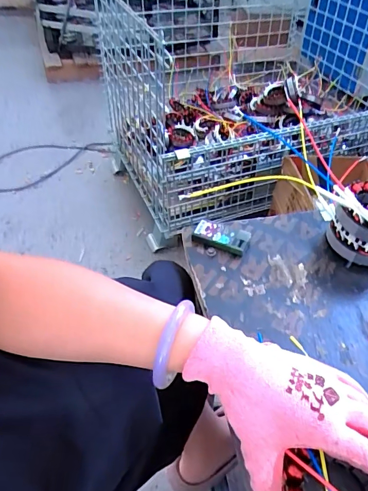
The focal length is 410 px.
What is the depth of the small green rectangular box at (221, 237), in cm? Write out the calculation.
Endpoints: (195, 227), (248, 245)
True span ≈ 6.9 cm
Span in pixels = √((248 - 195)² + (245 - 227)²) = 56 px
Distance = focal length · true span / span in pixels = 410 · 6.9 / 56 = 50.5 cm
